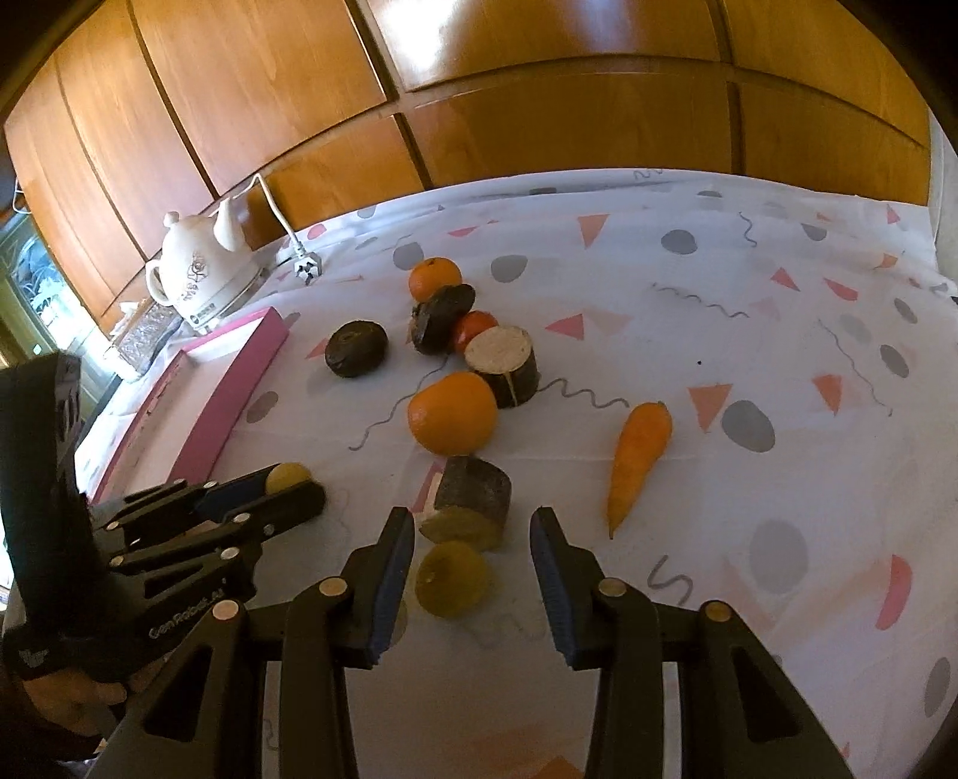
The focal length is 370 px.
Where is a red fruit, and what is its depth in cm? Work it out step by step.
Location: (473, 323)
Opposite edges: (452, 343), (488, 313)
Size in the image = √((488 - 452)² + (343 - 313)²) = 47 px
Physical size ≈ 2.7 cm
Depth = focal length × physical size / size in the image = 370 × 2.7 / 47 = 21.3 cm
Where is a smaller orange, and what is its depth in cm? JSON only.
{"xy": [437, 271], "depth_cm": 24.2}
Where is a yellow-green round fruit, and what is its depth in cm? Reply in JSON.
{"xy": [454, 571], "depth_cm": 11.5}
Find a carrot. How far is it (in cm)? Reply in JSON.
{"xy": [646, 431], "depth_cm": 13.6}
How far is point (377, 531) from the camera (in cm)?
15.6
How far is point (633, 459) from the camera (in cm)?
13.4
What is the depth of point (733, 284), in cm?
19.5
